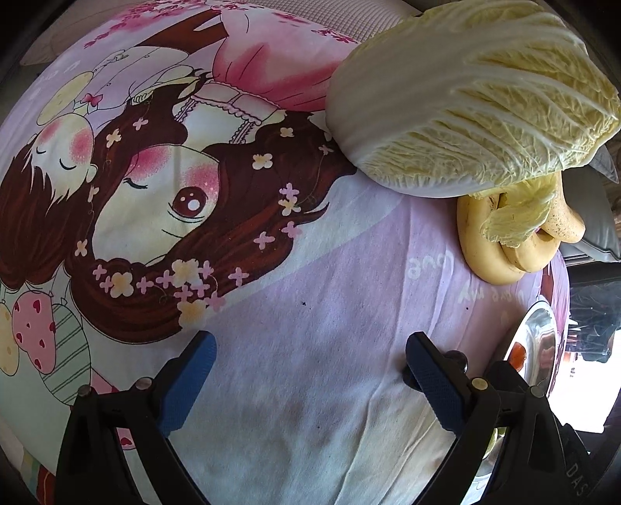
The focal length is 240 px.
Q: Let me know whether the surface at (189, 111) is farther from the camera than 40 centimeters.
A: No
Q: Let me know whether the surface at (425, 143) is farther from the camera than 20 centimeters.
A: No
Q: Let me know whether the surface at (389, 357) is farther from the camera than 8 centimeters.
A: Yes
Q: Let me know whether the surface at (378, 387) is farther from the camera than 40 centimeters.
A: No
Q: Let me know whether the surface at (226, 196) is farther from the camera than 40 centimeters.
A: No
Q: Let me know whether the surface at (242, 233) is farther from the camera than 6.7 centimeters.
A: Yes
